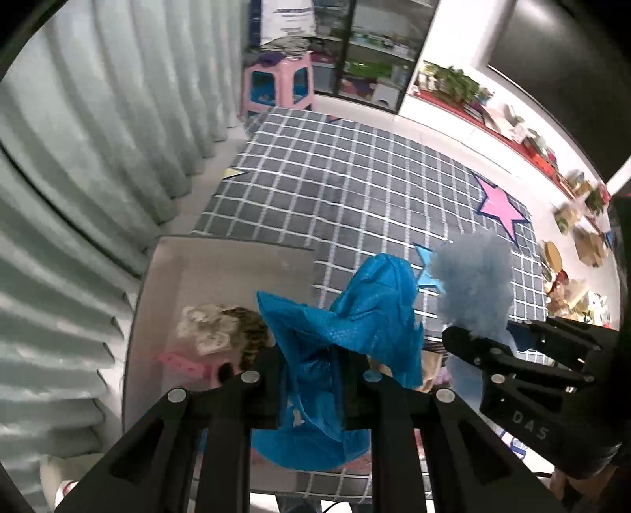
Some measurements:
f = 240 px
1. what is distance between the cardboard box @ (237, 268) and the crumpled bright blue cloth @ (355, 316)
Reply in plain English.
As the crow flies, the cardboard box @ (237, 268) to the crumpled bright blue cloth @ (355, 316) is 286 mm.
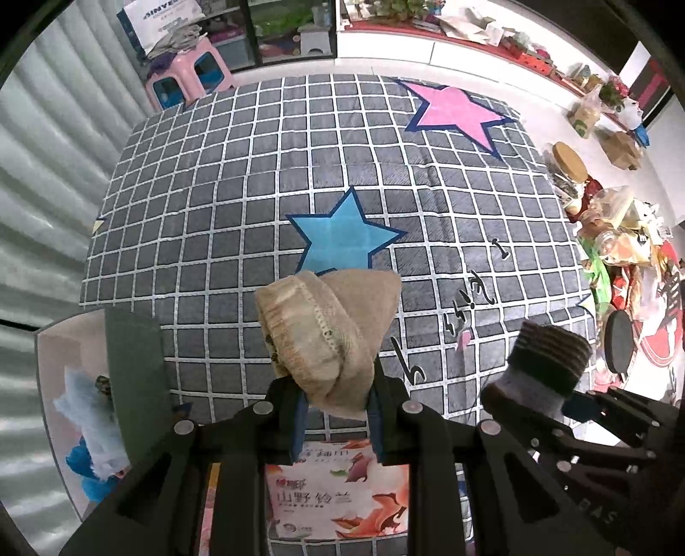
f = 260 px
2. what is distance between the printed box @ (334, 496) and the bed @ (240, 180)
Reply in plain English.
As the crow flies, the printed box @ (334, 496) to the bed @ (240, 180) is 365 mm.
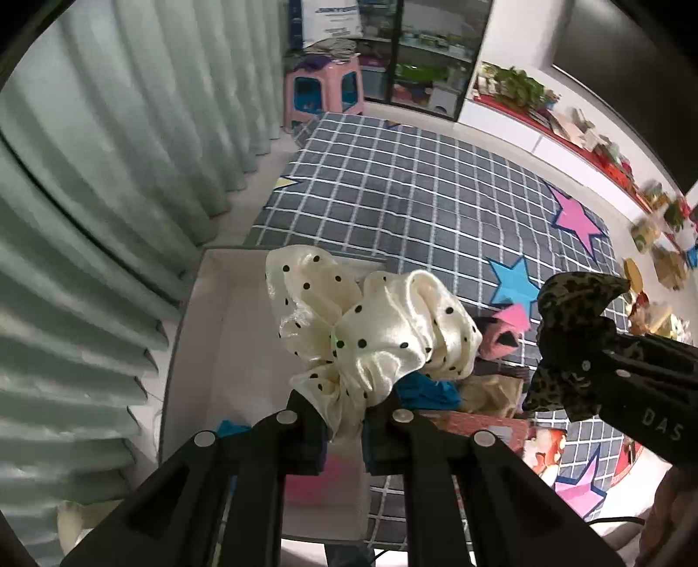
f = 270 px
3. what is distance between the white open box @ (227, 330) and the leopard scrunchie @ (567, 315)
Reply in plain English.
As the crow flies, the white open box @ (227, 330) to the leopard scrunchie @ (567, 315) is 350 mm.
